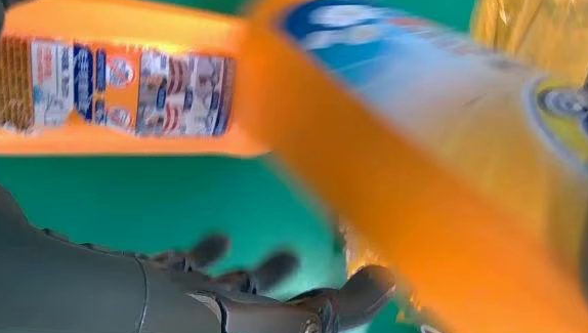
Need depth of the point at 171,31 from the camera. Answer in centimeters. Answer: Close to 22.5 cm.
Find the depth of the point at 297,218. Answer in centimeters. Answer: Maybe 40.9 cm.
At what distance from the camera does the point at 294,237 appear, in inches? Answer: I'd estimate 16.5 in.
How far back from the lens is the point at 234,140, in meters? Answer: Estimated at 0.266 m.
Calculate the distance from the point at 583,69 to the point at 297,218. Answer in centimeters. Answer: Around 27.8 cm, point to point.
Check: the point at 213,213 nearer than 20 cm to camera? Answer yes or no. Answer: no
